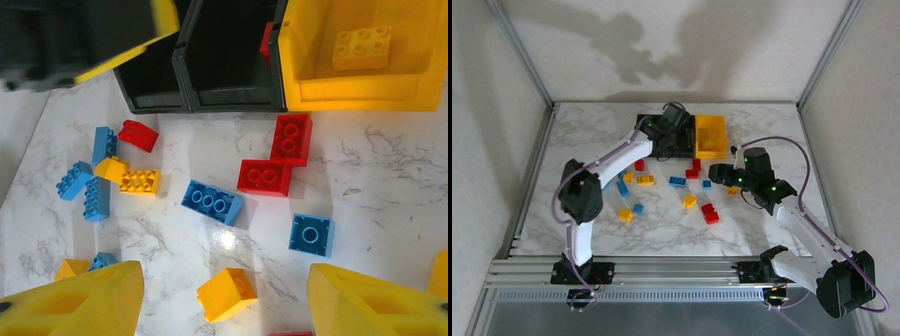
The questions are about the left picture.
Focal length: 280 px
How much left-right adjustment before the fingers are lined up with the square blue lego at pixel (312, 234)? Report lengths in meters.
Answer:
0.072 m right, approximately.
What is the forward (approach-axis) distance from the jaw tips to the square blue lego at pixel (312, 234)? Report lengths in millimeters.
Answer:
The square blue lego at pixel (312, 234) is 119 mm ahead.
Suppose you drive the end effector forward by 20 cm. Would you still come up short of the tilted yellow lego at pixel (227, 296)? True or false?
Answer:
False
